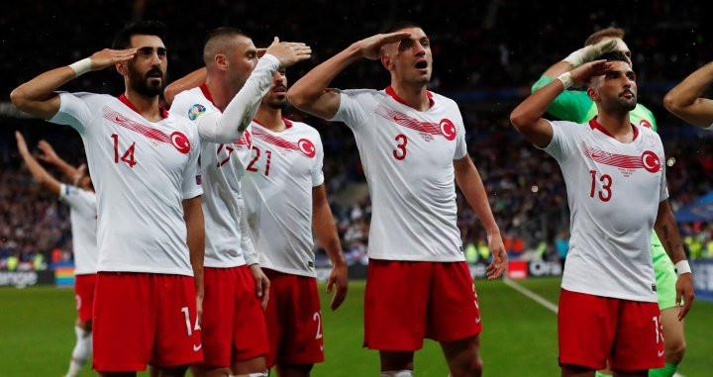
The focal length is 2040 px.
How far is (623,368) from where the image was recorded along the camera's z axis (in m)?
11.4

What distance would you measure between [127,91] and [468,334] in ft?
9.29

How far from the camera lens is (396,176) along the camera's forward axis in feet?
40.7

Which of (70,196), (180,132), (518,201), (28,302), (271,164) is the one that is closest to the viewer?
(180,132)

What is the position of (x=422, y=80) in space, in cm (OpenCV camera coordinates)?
(41, -67, 1256)

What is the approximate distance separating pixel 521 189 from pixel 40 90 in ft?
205

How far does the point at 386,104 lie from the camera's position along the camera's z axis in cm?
1270

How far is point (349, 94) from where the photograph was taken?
41.4 ft

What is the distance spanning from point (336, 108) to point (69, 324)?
74.1 ft

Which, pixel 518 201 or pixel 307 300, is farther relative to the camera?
pixel 518 201

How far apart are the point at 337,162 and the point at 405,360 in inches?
2647

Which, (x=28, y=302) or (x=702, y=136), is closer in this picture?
(x=28, y=302)

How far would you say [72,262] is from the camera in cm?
6487

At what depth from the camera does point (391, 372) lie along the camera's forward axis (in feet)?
40.6

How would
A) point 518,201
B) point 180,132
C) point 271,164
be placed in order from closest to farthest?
point 180,132
point 271,164
point 518,201

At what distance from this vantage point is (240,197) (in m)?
12.1

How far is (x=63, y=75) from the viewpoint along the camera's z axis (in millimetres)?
10086

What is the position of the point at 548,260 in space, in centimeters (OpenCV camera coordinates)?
(597, 225, 6344)

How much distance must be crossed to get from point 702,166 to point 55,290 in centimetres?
2402

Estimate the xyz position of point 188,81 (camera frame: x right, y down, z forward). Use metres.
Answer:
(-1.08, -0.69, 13.06)

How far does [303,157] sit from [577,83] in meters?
2.28

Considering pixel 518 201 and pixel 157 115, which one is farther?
pixel 518 201

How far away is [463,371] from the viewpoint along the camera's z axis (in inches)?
496
